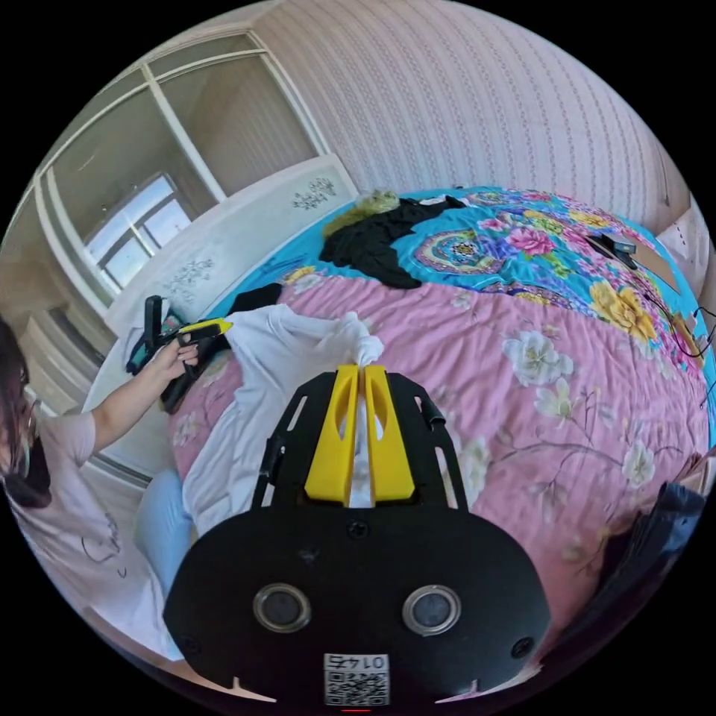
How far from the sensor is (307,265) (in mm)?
910

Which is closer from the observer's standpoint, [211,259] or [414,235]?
[414,235]

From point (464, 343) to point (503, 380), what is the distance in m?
0.104

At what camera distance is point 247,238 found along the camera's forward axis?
3.495 ft

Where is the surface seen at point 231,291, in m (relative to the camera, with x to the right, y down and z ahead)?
(-0.776, -0.449, 1.092)

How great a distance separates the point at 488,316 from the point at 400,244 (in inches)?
20.14

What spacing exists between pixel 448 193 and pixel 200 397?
5.322 feet

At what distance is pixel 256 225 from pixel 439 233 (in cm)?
111.0

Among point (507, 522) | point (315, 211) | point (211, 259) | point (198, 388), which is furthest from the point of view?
point (315, 211)

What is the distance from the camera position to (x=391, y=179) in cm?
126.4

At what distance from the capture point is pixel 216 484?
1.239ft

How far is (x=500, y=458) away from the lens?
0.797 ft

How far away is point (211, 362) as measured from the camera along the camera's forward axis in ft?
2.386

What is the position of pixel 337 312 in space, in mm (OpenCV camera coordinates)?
(-59, -143, 559)

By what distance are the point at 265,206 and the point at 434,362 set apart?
4.758 feet

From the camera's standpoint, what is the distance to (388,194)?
911 millimetres

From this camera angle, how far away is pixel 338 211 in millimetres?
1345

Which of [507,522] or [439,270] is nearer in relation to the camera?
[507,522]

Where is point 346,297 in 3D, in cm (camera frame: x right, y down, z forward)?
(-3.7, -19.8, 59.9)

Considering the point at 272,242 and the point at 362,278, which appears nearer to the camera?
the point at 362,278

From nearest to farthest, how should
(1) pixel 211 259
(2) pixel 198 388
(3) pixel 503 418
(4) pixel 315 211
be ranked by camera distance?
(3) pixel 503 418, (2) pixel 198 388, (1) pixel 211 259, (4) pixel 315 211

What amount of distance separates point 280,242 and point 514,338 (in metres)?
1.437

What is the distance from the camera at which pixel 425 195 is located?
994 mm
